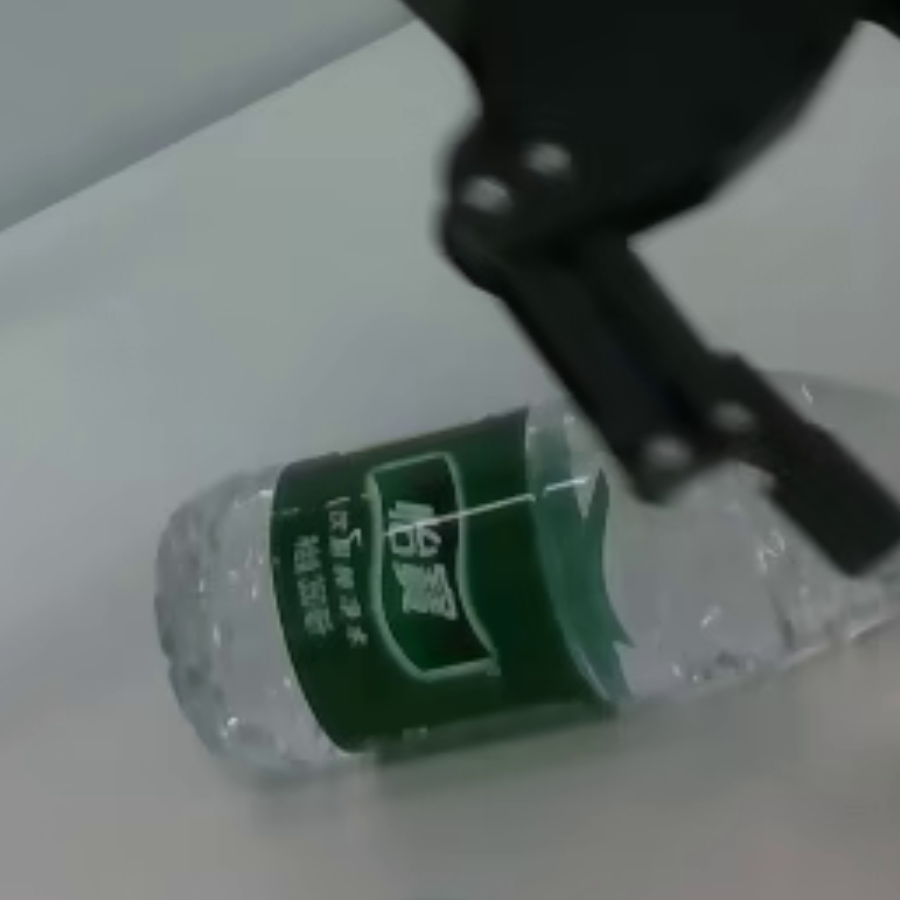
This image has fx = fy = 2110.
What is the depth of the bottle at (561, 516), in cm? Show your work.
True size ≈ 5.8 cm
Opposite edges: (540, 408), (600, 711)
Size in the image = √((600 - 540)² + (711 - 408)²) = 309 px
Depth = focal length × true size / size in the image = 2110 × 5.8 / 309 = 39.6 cm
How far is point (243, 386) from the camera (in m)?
0.633
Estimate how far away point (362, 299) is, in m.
0.660
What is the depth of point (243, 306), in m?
0.691
